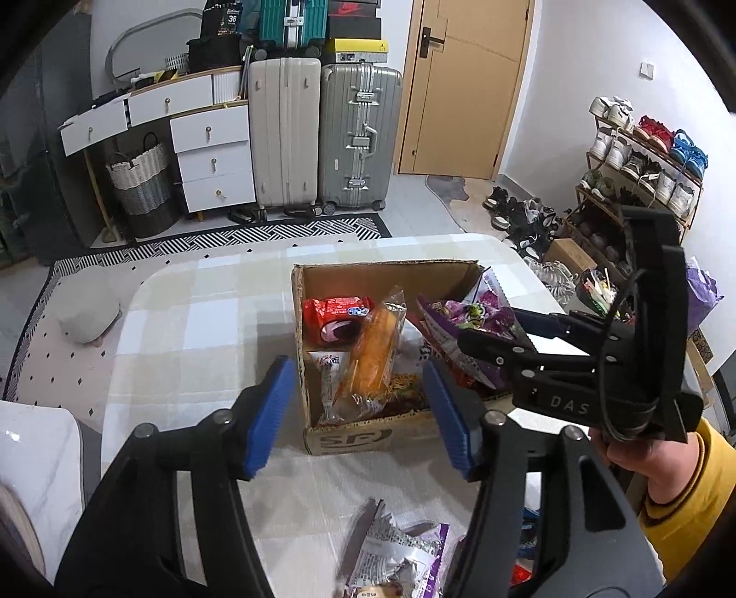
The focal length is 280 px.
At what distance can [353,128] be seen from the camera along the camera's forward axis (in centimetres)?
123.6

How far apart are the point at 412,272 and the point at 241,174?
1307mm

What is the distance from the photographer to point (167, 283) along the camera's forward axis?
0.422m

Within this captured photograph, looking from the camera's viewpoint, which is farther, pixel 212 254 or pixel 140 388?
pixel 212 254

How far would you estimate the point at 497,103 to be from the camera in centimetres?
201.1

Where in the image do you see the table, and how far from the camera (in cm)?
(193, 322), 37.4 cm

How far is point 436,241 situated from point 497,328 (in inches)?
13.51

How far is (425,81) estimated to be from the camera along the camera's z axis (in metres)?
1.749

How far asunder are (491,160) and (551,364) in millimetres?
2943

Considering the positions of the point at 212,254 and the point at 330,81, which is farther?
the point at 212,254

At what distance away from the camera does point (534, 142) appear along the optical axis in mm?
2130

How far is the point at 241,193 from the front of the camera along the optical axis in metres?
1.370

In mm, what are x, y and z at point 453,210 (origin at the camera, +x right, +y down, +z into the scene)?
(660, -574, 1894)

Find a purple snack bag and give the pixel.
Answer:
[460,322]

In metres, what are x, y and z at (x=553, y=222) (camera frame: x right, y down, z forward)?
(1.546, -0.555, 1.866)

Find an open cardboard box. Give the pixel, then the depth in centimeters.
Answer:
(386, 268), 31.8 centimeters

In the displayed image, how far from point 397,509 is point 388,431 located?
110mm

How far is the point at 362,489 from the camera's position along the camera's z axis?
24.8 cm

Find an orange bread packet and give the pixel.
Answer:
(372, 354)

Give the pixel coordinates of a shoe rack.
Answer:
(643, 161)

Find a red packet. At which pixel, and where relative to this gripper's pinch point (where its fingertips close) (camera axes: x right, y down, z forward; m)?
(336, 313), offset (-0.027, -0.012, 0.185)

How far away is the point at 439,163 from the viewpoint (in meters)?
2.345

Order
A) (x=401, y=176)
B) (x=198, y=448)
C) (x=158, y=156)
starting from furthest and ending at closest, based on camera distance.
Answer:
(x=401, y=176) → (x=158, y=156) → (x=198, y=448)
